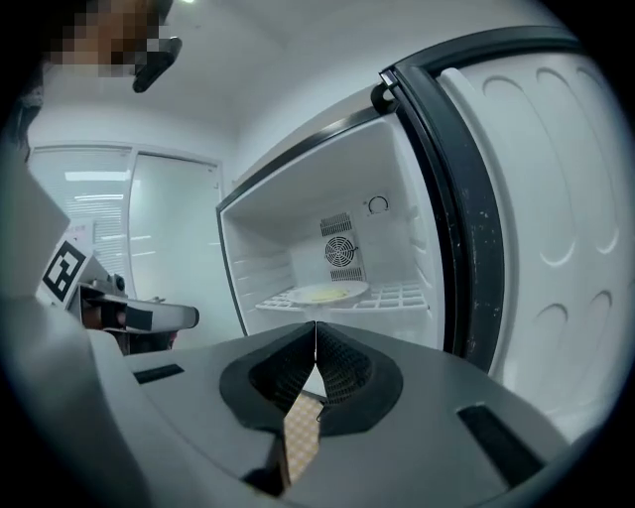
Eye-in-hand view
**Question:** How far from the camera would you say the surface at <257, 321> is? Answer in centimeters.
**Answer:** 33.2 centimeters or so.

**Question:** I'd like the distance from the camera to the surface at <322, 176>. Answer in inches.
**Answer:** It's 9.3 inches away.

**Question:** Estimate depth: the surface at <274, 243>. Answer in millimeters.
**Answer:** Roughly 430 millimeters from the viewpoint.

